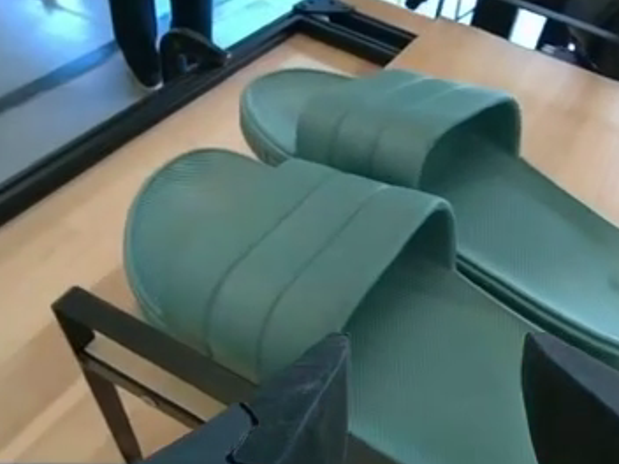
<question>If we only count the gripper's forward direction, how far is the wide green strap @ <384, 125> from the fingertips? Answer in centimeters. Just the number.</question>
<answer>18.0</answer>
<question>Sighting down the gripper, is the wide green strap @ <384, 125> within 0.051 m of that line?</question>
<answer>yes</answer>
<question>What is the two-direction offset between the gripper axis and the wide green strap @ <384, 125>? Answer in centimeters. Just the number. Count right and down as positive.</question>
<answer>[-0.4, -2.3]</answer>
